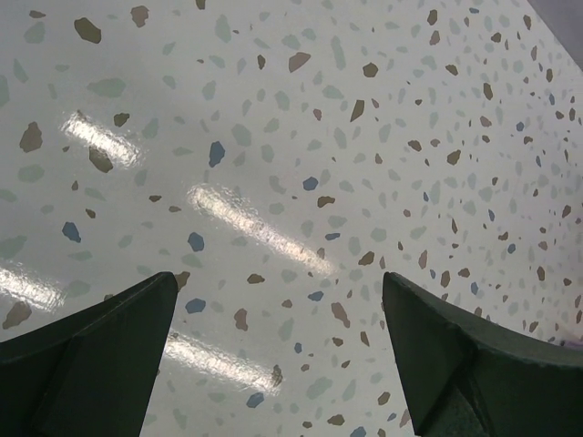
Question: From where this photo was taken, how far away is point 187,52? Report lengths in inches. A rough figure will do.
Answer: about 11 inches

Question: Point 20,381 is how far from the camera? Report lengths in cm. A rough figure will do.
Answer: about 6 centimetres

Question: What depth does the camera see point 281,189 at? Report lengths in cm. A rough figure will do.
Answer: about 31 centimetres

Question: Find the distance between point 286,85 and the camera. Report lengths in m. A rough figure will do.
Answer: about 0.32 metres

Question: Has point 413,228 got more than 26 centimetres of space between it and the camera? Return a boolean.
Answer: true

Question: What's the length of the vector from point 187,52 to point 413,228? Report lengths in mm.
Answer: about 272 millimetres

